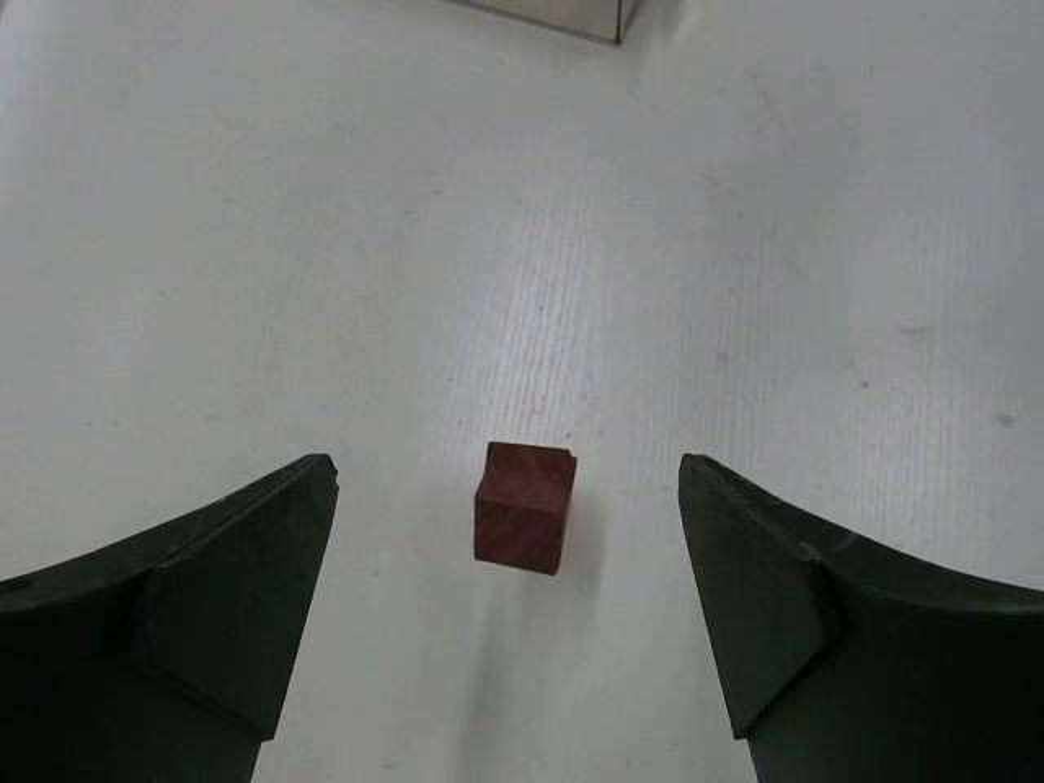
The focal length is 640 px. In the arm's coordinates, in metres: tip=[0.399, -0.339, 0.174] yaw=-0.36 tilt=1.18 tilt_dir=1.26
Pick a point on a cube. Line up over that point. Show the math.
Cube: at (527, 504)
Going straight down, the gripper lands at: (530, 501)
Error right in the picture ≈ -0.002 m
Error up in the picture ≈ -0.002 m
Picture right, in the arm's axes = (cos(yaw), sin(yaw)) = (cos(-0.36), sin(-0.36)) = (0.936, -0.352)
Picture up, in the arm's axes = (-sin(yaw), cos(yaw)) = (0.352, 0.936)
Move = error right × picture right + error up × picture up = -0.002 × (0.936, -0.352) + (-0.002) × (0.352, 0.936) = (-0.003, -0.001) m
Goal = tip + move = (0.399, -0.339) + (-0.003, -0.001) = (0.396, -0.340) m
Distance to move = √((-0.003)² + (-0.001)²) = 0.003 m
Lined up before the move (within 0.02 m)? 0.003 < 0.02, so yes
